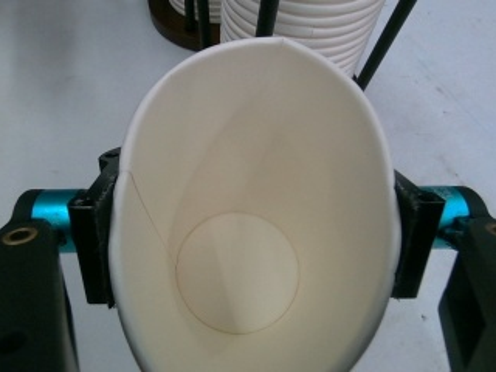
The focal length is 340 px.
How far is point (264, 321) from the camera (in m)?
0.118
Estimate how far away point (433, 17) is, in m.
0.260
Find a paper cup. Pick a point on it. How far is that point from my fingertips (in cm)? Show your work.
Where the fingertips would meet: at (240, 205), depth: about 11.2 cm
Paper cup: at (250, 225), depth: about 13.6 cm
Ahead = object depth - fingertip depth = 13.6 - 11.2 = 2.4 cm
Right of the fingertips: about 0.6 cm
Down from the fingertips: about 1.0 cm
Distance = sqrt(ahead^2 + right^2 + down^2) = sqrt(2.4^2 + 0.6^2 + 1.0^2) = 2.7 cm
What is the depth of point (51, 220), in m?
0.079
